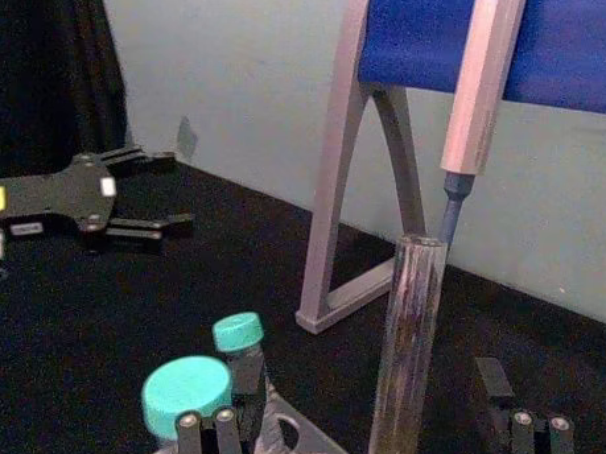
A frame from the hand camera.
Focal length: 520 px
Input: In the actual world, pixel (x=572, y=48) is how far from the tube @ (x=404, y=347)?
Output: About 19.9 cm.
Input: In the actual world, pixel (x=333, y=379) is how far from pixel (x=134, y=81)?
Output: About 74.8 cm.
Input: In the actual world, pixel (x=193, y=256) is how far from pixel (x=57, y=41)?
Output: About 58.4 cm.
